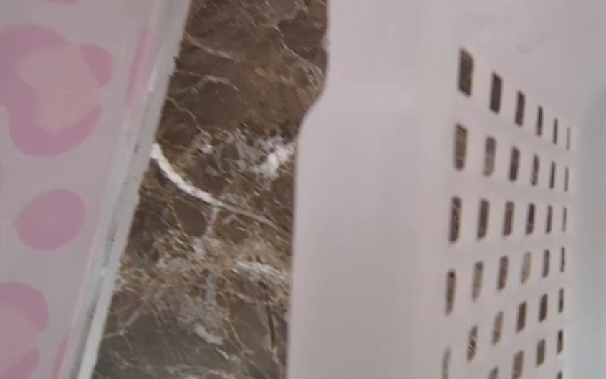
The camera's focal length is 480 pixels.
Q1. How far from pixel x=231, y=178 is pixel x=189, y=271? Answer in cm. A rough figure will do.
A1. Roughly 4 cm.

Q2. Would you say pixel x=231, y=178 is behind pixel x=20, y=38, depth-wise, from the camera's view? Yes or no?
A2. No

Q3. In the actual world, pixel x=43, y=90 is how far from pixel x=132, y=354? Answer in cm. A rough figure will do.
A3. About 13 cm.

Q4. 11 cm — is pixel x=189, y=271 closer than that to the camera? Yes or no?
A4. No

